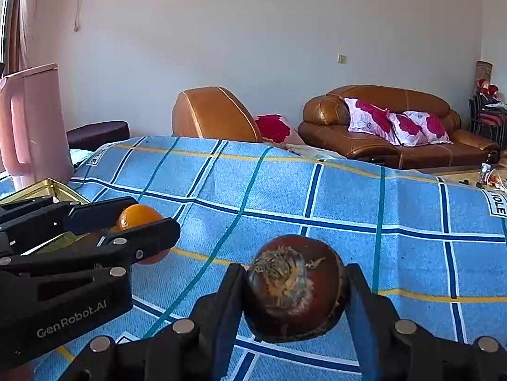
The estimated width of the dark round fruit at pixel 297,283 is thirty-nine millimetres.
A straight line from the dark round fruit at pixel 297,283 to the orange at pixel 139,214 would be one hundred nineteen millimetres long.
